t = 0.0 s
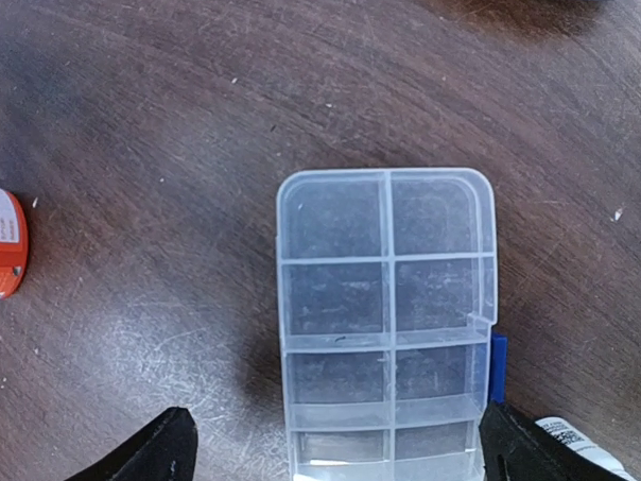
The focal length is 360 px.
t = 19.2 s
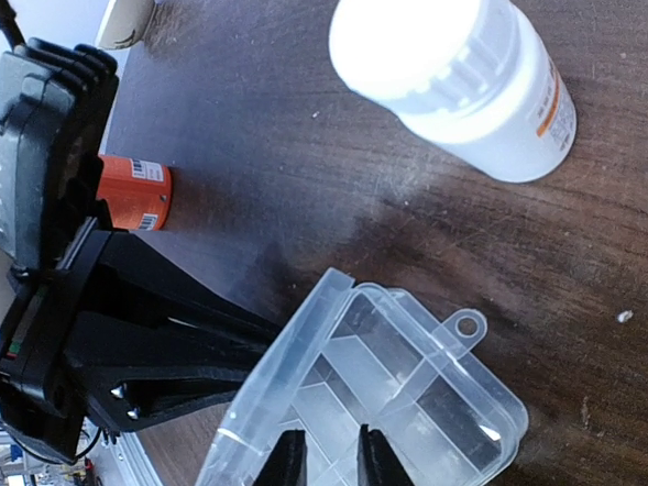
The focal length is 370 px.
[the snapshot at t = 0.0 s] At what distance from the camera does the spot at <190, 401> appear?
120 mm.

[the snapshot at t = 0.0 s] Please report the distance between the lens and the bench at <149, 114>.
125 mm.

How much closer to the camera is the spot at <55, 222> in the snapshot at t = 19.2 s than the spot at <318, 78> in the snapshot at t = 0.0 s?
44 mm.

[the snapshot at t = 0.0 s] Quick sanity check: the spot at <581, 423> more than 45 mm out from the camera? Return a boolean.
True

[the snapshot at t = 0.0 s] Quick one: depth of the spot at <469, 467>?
112 mm.

